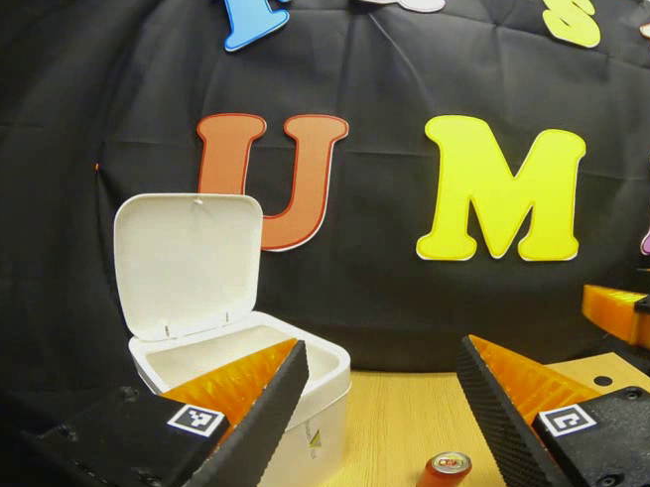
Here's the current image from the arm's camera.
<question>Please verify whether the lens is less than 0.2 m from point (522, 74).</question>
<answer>nope</answer>
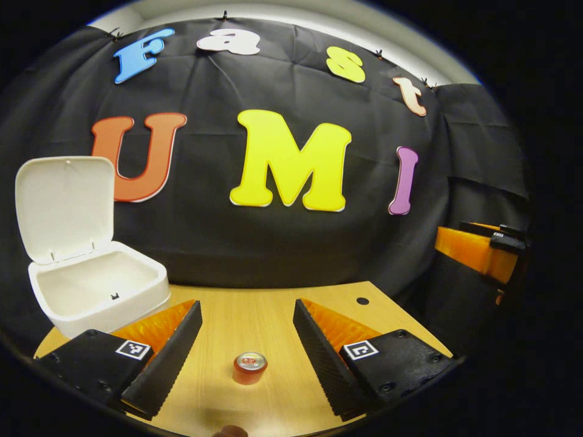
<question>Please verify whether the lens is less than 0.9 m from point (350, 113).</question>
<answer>yep</answer>
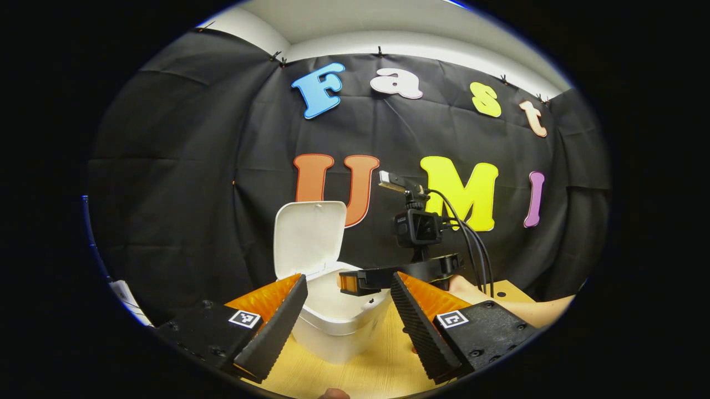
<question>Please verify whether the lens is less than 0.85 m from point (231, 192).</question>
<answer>yep</answer>
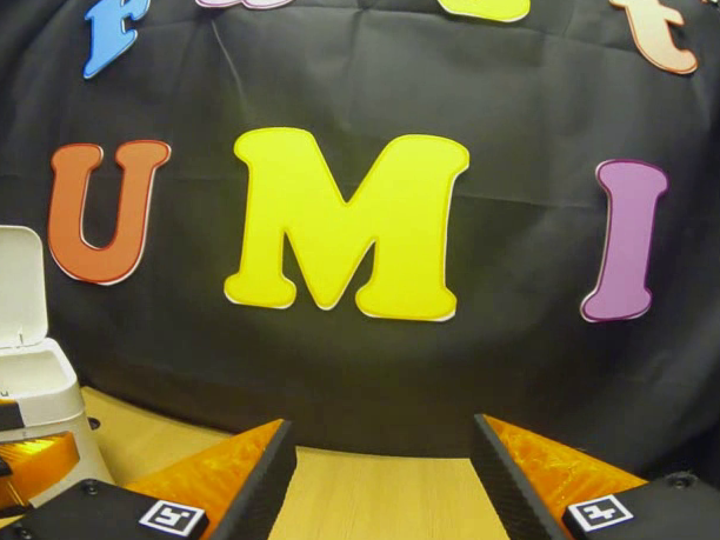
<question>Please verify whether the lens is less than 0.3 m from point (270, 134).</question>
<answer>nope</answer>
